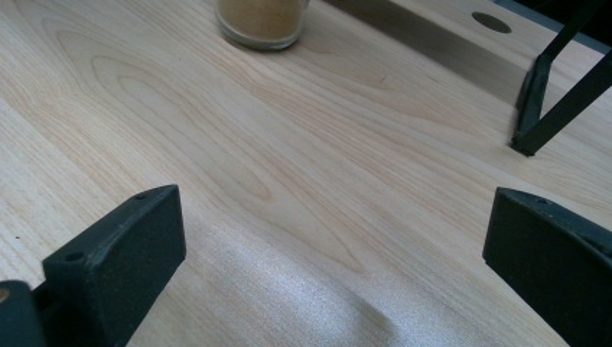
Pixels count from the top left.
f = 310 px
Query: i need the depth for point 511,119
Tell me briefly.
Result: The camera is separated from point 511,119 by 0.181 m.
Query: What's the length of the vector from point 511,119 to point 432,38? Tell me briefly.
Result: Straight-line distance, point 511,119 to point 432,38: 0.088 m.
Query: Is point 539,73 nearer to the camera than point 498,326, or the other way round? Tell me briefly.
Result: From the camera's viewpoint, the closer of point 498,326 and point 539,73 is point 498,326.
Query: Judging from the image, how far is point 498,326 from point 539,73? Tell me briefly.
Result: The distance from point 498,326 to point 539,73 is 0.205 m.
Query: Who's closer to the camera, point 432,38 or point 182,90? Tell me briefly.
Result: Point 432,38 and point 182,90 differ in depth, and the closer of them is point 182,90.
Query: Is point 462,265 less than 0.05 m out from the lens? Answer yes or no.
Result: no
